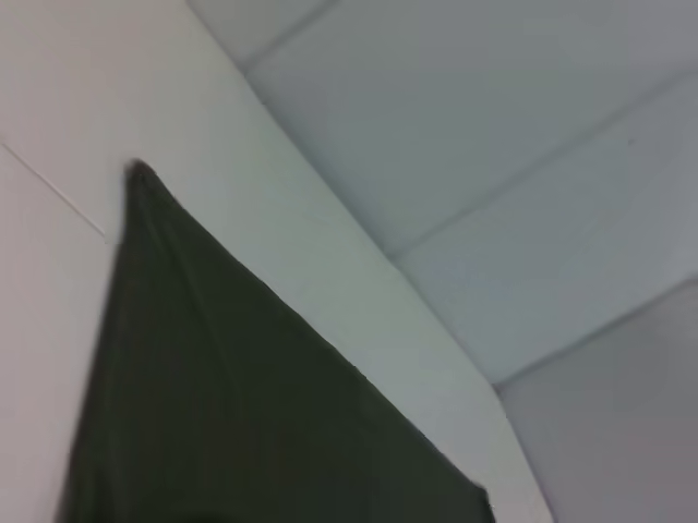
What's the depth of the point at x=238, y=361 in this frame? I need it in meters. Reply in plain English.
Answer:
The estimated depth of the point at x=238, y=361 from the camera is 0.395 m.
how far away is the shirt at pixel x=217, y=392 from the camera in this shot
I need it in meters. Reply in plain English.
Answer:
The photo places the shirt at pixel x=217, y=392 at a depth of 0.352 m.
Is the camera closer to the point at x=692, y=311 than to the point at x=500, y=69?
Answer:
No.
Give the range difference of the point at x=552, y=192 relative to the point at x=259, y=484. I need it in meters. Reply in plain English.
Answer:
Compared with the point at x=259, y=484, the point at x=552, y=192 is farther from the lens by 0.693 m.
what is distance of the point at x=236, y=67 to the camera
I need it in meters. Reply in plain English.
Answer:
The photo places the point at x=236, y=67 at a depth of 0.901 m.
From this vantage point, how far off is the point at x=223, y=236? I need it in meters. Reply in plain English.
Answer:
Relative to the camera, the point at x=223, y=236 sits at a depth of 0.493 m.
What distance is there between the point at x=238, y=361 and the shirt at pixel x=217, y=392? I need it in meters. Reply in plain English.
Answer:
In the real scene, the point at x=238, y=361 and the shirt at pixel x=217, y=392 are separated by 0.044 m, point to point.
